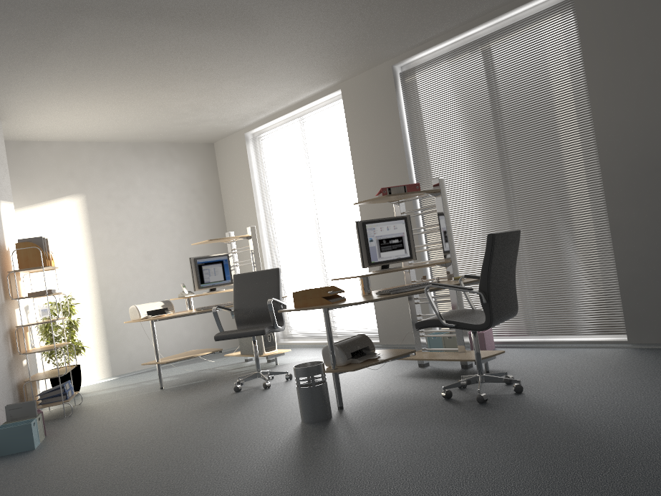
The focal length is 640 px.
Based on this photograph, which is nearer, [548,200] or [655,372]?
[655,372]

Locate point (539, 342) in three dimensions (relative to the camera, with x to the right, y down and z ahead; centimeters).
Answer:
(185, 83, 556)

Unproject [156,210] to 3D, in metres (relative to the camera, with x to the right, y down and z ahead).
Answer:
(-2.33, -0.50, 8.58)

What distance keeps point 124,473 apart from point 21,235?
4.72m

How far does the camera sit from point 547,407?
3.64 m

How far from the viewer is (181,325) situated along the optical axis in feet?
28.3

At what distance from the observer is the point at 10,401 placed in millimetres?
5481

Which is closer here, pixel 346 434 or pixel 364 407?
pixel 346 434

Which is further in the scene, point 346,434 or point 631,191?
point 631,191

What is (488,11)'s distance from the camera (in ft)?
18.3

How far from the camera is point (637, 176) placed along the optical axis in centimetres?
479

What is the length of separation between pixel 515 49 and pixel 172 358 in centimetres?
450

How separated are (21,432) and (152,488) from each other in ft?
6.18

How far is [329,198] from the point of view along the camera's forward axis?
7.62m

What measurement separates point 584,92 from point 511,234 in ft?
5.80

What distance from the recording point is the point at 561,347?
5.37 metres

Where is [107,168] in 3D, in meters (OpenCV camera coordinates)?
(-2.86, -1.01, 8.22)

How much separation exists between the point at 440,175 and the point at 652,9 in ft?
7.66

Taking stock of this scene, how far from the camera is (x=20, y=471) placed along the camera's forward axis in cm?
409

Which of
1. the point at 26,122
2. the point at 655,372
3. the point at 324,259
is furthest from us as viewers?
the point at 324,259

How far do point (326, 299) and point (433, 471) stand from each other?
5.80 ft

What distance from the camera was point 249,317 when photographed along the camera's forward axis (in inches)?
240

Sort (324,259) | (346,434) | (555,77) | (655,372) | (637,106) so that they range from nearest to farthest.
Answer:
(346,434), (655,372), (637,106), (555,77), (324,259)
